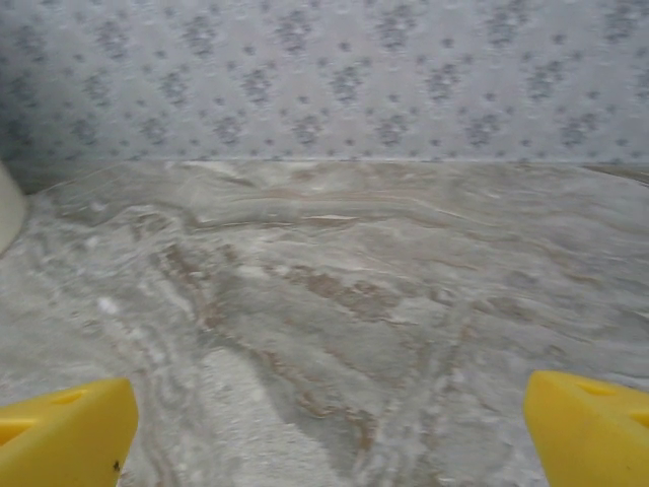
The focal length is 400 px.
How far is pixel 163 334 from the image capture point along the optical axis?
15.14 inches

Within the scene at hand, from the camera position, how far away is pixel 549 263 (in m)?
0.400

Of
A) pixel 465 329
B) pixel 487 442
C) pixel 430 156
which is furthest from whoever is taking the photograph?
pixel 430 156

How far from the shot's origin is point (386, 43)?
17.70 inches

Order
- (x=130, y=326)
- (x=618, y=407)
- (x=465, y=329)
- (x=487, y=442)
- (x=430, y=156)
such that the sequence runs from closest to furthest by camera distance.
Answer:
1. (x=618, y=407)
2. (x=487, y=442)
3. (x=465, y=329)
4. (x=130, y=326)
5. (x=430, y=156)

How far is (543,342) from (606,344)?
0.171 feet

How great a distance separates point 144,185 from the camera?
554 mm

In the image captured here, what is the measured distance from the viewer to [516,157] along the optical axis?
533 mm

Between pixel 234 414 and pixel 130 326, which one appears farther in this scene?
pixel 130 326

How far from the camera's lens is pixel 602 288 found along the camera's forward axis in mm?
374

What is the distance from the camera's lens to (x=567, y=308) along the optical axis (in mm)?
363

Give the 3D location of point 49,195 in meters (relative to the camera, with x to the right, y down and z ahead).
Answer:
(-0.393, -0.069, 0.557)

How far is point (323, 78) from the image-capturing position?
0.489 metres

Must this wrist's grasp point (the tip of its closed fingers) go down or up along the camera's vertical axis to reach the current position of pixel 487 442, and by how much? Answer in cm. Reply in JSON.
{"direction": "down", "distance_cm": 11.4}

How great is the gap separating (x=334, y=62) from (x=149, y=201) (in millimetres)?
299

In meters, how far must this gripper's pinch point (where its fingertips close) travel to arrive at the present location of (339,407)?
0.249

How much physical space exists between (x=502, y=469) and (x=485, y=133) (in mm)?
393

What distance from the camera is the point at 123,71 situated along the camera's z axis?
517 millimetres

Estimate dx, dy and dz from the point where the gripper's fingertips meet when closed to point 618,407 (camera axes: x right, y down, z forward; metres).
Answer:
(0.052, -0.006, -0.023)

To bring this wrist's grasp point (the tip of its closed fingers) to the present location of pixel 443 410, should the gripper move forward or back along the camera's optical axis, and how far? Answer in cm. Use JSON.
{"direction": "forward", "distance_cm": 22.0}

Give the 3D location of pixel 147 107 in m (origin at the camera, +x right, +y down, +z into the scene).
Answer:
(-0.251, -0.192, 0.552)

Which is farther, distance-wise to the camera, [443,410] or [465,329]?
[465,329]

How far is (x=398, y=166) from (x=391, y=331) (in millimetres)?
248

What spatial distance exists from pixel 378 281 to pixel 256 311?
0.127 meters

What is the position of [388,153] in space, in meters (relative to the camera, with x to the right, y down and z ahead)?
(0.089, -0.127, 0.556)

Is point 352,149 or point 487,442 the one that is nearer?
point 487,442

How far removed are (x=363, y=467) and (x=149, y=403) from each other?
0.188m
